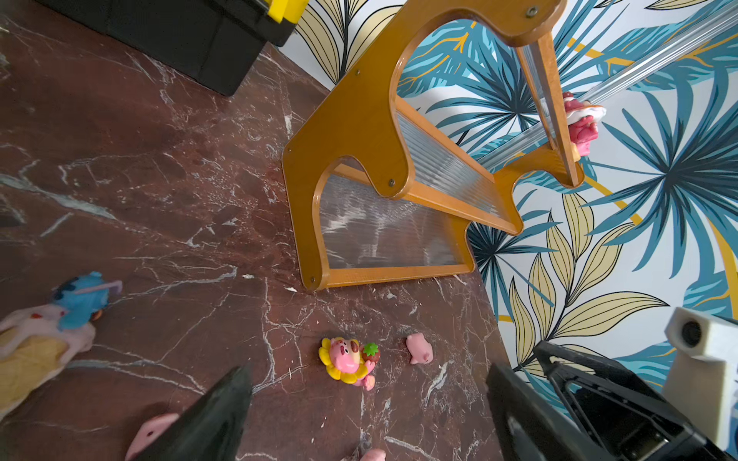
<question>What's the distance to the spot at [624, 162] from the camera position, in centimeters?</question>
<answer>Roughly 64.1cm.</answer>
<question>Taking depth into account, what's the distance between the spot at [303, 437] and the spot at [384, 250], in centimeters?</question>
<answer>Around 27.2cm.</answer>
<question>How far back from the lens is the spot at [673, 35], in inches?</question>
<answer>Estimated at 23.8in.</answer>
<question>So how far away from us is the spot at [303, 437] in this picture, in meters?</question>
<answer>Around 0.242m.</answer>
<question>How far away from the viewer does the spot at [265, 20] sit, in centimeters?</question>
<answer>The spot at [265, 20] sits about 24.8cm away.</answer>
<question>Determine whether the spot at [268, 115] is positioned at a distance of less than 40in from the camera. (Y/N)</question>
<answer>Y</answer>
